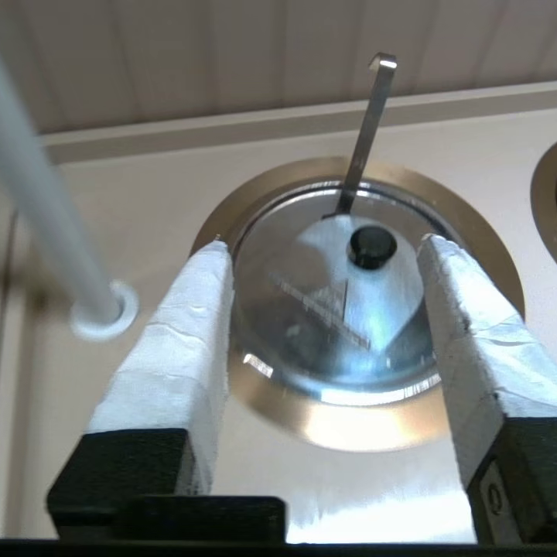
- If the robot turns its camera a little to the left, does the black knob move toward the middle of the view?
- No.
- Which image half, right or left, should the arm drop a lid in so it is on the other side from the black knob?
- Left.
